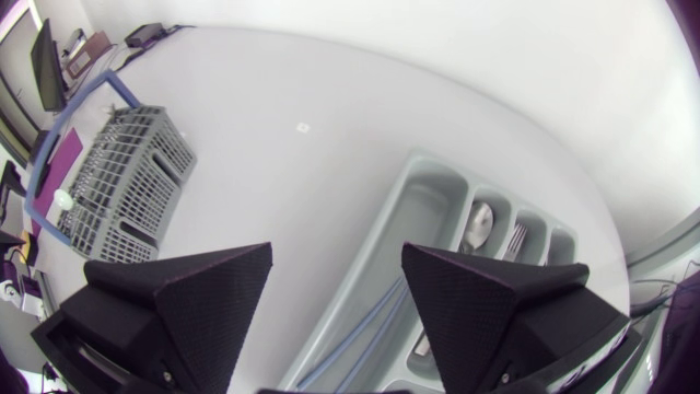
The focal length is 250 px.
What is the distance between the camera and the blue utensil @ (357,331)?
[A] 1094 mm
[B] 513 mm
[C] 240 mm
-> [C]
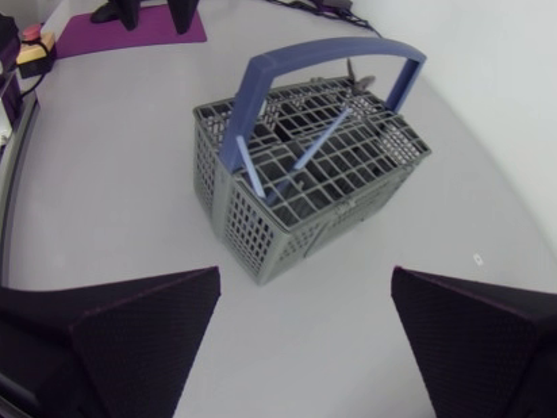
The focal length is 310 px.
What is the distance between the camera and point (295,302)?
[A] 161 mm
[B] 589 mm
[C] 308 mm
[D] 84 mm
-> [C]
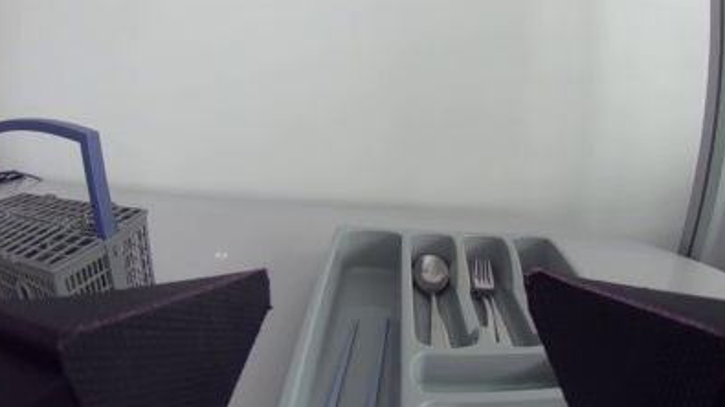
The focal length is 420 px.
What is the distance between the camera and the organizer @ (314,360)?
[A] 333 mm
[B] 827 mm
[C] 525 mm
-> [A]
